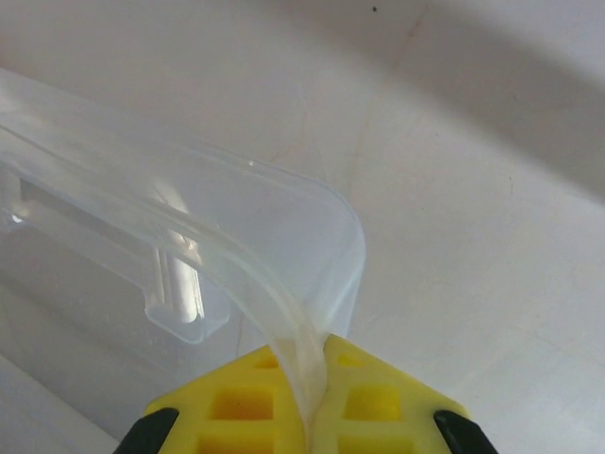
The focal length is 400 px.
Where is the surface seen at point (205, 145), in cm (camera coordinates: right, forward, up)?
(-5.3, 22.0, 4.5)

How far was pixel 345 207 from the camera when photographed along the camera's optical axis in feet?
0.639

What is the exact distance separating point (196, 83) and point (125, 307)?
0.135 m

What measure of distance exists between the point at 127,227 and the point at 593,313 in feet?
0.728

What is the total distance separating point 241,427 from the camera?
60mm

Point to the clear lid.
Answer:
[231,219]

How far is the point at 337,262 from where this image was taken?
0.193 metres

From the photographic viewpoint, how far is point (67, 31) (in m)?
0.260

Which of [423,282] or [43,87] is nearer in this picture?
[423,282]

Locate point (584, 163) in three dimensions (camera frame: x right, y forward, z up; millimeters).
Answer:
(117, 165, 26)

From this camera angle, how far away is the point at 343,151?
0.196 metres

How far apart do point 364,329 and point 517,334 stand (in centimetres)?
6.5

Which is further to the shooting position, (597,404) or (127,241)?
(127,241)

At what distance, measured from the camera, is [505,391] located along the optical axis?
169 millimetres

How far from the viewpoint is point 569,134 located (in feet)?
0.547

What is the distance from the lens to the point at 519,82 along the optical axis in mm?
174

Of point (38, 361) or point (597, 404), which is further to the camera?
point (38, 361)

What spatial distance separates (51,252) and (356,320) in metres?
0.194
